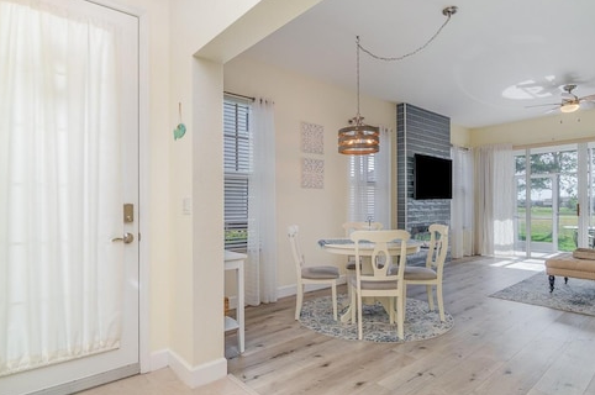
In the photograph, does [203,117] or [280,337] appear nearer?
[203,117]

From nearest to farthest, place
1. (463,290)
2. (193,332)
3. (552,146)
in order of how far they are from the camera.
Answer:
1. (193,332)
2. (463,290)
3. (552,146)

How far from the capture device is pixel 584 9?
3100 millimetres

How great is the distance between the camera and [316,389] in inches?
83.7

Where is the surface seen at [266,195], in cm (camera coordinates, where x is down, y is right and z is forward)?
(-2, -37, 404)

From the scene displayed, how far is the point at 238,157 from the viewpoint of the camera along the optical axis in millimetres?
3988

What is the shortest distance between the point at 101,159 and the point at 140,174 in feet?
0.79

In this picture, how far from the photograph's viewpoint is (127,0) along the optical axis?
2.36 metres

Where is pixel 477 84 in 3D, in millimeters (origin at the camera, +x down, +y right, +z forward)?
(-1652, 2639, 5017)

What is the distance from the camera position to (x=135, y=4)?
2384 mm

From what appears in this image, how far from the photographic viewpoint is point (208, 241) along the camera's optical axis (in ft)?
7.44

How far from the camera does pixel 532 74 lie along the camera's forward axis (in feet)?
15.1

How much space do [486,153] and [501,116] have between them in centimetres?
99

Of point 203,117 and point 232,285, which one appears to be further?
point 232,285

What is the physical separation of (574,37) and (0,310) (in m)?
5.37

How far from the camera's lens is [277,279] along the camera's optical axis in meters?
4.23

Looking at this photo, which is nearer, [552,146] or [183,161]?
[183,161]

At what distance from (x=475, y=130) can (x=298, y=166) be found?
557cm

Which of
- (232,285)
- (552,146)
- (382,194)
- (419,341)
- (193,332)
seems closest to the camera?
(193,332)

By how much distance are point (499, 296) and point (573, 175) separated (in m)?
4.25

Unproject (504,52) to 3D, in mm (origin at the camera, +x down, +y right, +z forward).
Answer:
(-1669, 2389, 3951)

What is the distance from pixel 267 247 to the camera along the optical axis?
158 inches

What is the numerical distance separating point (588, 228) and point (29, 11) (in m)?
8.50
